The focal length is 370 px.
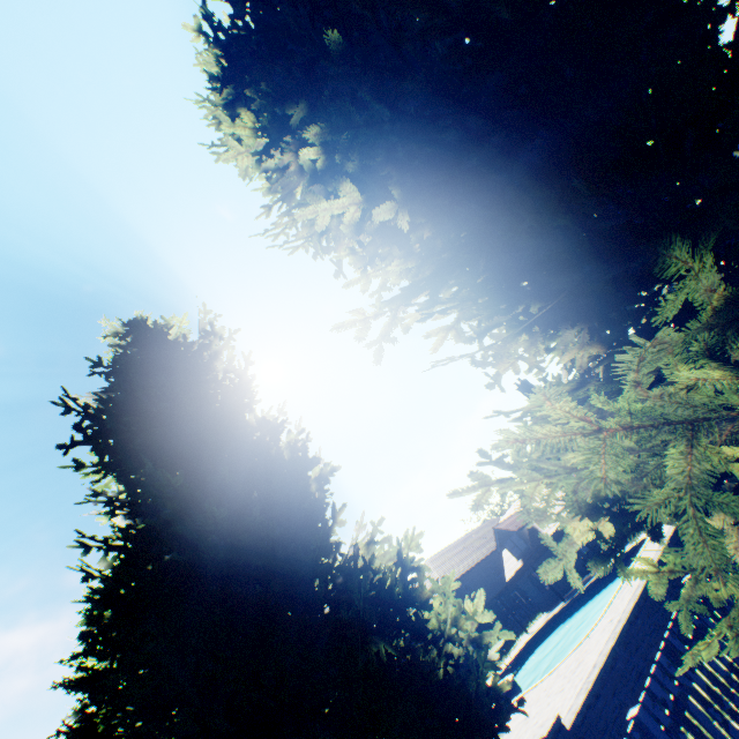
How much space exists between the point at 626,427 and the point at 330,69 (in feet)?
13.2

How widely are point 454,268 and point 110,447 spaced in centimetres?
634

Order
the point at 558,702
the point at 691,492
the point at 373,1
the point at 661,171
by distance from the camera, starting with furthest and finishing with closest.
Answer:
the point at 558,702 > the point at 373,1 > the point at 661,171 > the point at 691,492

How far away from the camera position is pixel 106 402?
6.06 metres

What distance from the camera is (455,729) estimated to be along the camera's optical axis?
373cm

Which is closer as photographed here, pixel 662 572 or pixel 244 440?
pixel 662 572

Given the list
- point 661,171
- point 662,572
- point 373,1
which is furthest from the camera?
point 373,1

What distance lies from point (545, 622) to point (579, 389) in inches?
1180

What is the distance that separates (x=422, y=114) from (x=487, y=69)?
0.54 metres

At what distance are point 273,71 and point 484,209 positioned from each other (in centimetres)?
372

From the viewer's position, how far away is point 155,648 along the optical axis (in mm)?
3172

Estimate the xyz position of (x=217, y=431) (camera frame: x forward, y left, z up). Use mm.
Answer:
(5926, 2435, -991)

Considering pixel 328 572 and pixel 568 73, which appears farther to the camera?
pixel 328 572

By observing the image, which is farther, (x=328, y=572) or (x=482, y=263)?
(x=328, y=572)

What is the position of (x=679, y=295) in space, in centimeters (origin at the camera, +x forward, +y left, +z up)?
(130, -109, 26)

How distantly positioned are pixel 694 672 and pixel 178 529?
567cm

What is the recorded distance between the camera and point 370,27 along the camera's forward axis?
2908 mm

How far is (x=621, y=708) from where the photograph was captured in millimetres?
6062

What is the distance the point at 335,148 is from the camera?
11.3 feet

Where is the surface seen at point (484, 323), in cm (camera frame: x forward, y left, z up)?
(360, -112, 44)

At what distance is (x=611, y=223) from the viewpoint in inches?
94.8

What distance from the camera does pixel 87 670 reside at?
15.4m

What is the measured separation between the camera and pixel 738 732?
314 cm
